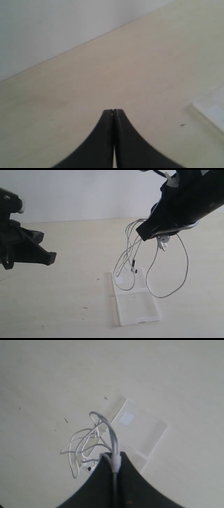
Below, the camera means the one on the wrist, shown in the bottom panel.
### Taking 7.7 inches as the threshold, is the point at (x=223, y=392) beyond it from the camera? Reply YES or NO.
YES

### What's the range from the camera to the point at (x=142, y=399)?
16.2 inches

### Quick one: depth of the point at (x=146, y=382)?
16.6 inches

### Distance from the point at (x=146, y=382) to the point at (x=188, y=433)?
6.0 inches

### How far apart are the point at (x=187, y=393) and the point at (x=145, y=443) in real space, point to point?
6.3 inches

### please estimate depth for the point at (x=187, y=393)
16.2 inches

